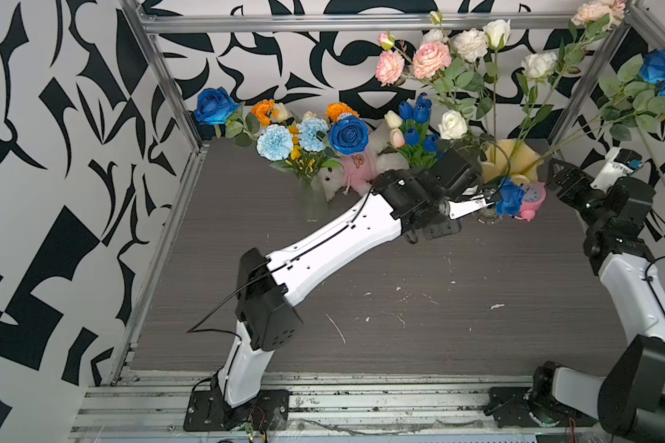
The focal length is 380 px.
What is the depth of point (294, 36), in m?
0.996
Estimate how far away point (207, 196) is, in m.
1.100
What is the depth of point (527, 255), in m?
1.002
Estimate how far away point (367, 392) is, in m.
0.782
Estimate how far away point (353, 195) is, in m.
1.081
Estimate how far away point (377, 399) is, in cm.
76.6
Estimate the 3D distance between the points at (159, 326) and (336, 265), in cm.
60.8
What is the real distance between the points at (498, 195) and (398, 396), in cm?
46.0
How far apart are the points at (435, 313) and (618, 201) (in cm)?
45.4
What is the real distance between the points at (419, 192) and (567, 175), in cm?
38.7
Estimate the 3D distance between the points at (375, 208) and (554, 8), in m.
0.803
